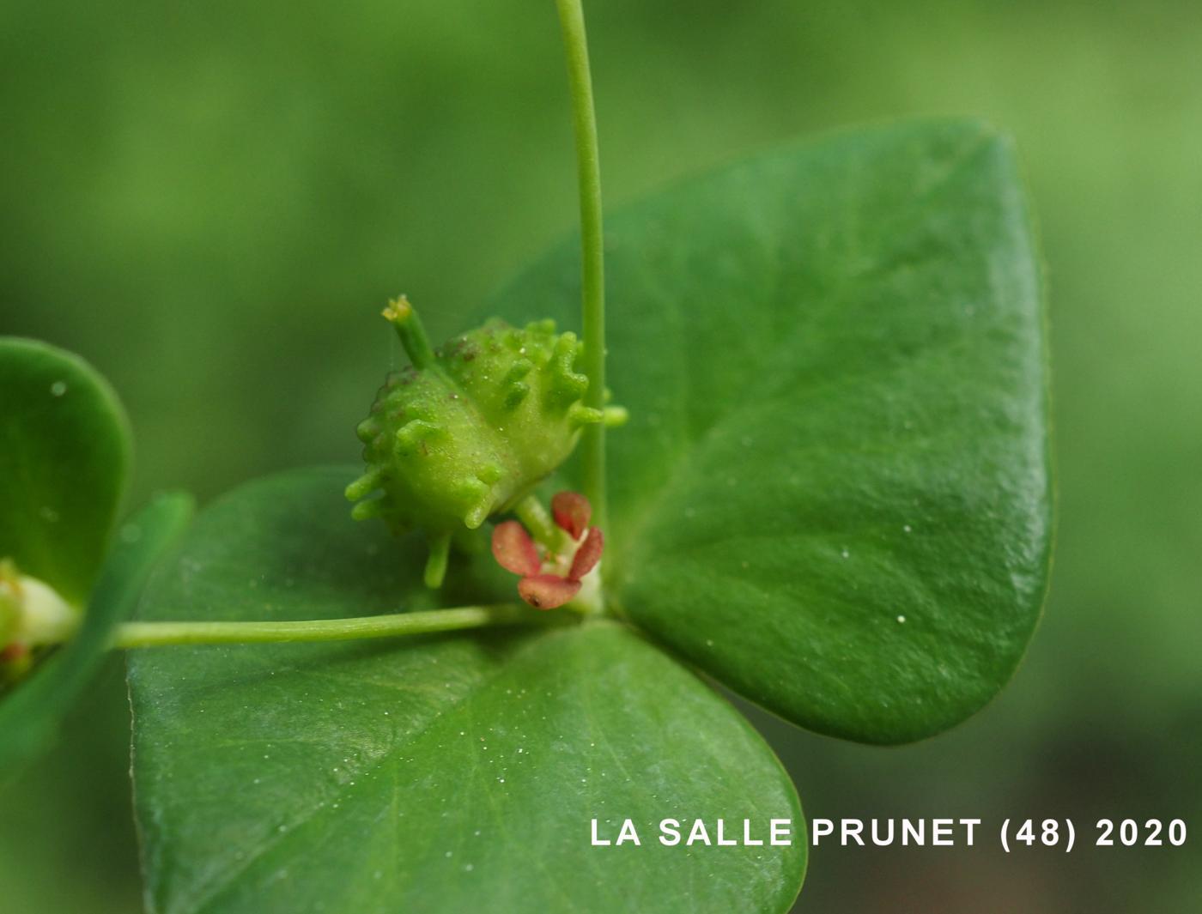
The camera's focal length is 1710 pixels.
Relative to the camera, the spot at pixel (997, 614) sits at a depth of 3.1 centimeters.
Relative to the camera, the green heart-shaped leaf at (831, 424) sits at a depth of 3.4 centimeters.
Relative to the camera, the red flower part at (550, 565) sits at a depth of 3.2 centimeters.
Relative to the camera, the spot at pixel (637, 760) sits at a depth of 3.1 centimeters.
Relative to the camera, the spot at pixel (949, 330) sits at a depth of 3.4 centimeters.
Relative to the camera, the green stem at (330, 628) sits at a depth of 2.9 centimeters.
